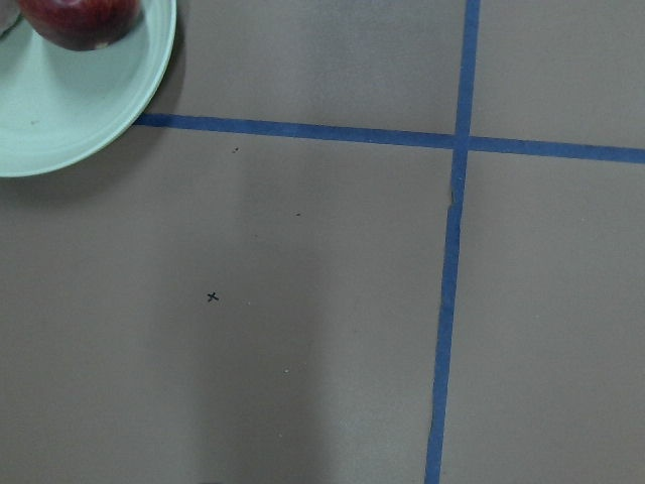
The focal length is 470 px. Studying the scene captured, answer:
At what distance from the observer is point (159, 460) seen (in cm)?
33.6

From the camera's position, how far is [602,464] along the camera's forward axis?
32.1 centimetres

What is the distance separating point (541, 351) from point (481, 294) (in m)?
0.057

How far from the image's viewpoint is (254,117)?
0.335 m

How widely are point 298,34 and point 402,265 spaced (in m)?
0.181

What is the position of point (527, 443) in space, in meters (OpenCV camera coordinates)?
(0.142, 0.141, 0.324)

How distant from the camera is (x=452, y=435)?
1.071 feet

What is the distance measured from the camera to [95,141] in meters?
0.321

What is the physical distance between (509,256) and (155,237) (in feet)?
0.827

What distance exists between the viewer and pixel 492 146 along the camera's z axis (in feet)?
1.075

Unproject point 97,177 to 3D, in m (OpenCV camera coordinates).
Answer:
(-0.165, -0.046, 0.339)

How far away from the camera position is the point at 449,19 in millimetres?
330

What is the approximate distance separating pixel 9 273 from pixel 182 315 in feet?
0.437

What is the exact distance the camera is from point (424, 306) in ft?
1.078

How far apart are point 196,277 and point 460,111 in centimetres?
22.2

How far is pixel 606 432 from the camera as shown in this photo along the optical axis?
12.67 inches

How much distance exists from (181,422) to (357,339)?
140 mm

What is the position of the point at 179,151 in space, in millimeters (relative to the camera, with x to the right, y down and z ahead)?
(-104, -64, 337)
